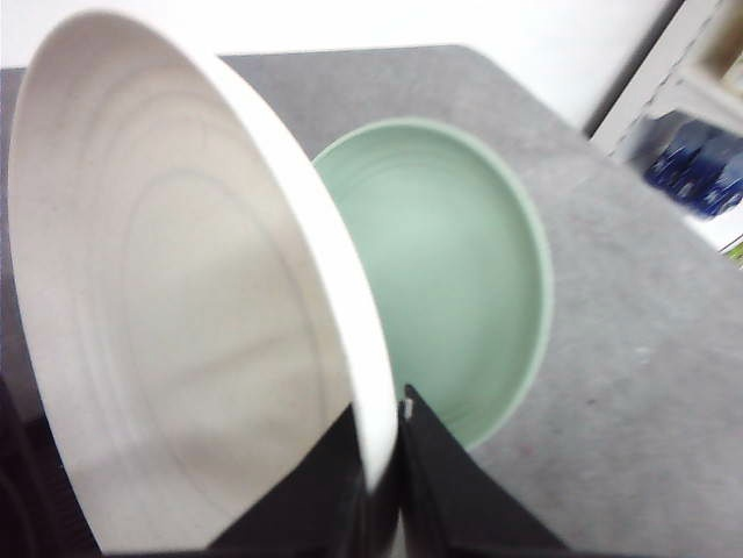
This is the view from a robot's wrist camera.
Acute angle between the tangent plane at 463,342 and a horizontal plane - 63 degrees
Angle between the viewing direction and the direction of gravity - 45 degrees
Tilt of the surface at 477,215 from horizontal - 85 degrees
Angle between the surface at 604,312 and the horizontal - 0 degrees
